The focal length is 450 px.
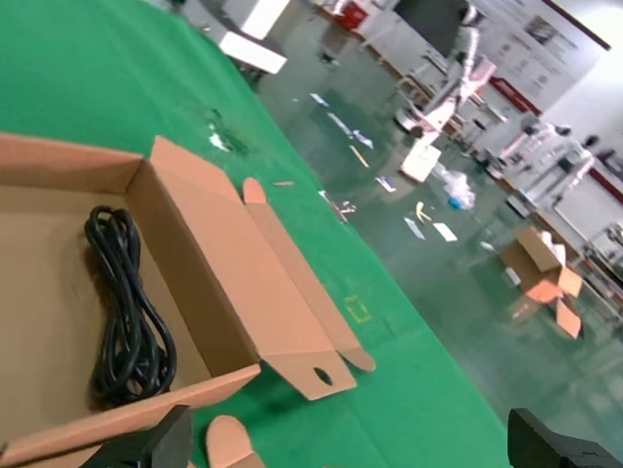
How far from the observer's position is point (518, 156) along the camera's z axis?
22.650 ft

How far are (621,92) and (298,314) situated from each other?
7445mm

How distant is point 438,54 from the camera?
7.17 metres

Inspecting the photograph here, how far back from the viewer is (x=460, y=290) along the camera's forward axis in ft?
10.35

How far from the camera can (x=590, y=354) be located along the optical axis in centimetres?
420.4

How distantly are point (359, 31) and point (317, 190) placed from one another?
8006 mm

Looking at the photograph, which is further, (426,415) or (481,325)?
(481,325)

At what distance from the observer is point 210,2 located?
3.01m

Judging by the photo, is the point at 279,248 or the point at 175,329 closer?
the point at 175,329

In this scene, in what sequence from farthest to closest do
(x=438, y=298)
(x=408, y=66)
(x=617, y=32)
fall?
1. (x=408, y=66)
2. (x=617, y=32)
3. (x=438, y=298)

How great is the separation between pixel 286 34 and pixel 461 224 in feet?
10.28

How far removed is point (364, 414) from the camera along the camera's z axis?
466mm

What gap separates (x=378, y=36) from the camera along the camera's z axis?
7753 mm

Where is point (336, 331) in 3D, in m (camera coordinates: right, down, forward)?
(0.031, 0.116, 0.530)

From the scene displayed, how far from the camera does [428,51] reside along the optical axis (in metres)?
7.27

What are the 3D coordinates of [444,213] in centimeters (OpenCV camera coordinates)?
(129.4, -19.8, 427.4)

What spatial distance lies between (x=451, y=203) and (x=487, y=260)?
0.82 m

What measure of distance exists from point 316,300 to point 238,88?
51.9cm

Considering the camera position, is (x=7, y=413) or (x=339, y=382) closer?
(x=7, y=413)

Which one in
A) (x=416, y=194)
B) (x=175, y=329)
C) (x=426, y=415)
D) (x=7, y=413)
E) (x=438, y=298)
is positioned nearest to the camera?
(x=7, y=413)

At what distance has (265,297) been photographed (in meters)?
0.44

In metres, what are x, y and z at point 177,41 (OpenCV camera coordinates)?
(-0.255, -0.367, 0.844)

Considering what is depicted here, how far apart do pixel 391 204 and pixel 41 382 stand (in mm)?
3305
